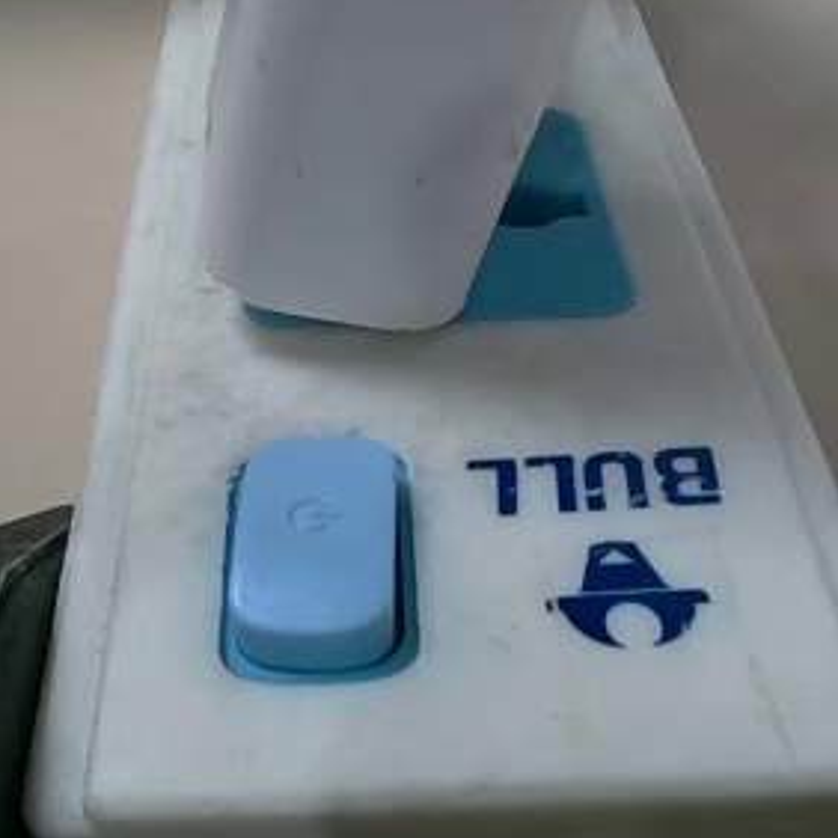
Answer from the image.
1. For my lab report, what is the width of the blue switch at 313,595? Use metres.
Approx. 0.011m.
